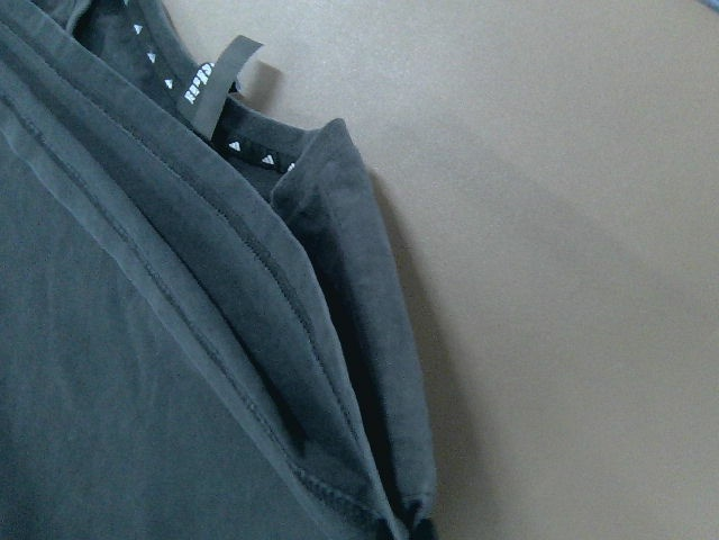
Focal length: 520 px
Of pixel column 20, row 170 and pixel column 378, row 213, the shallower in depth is pixel column 378, row 213.
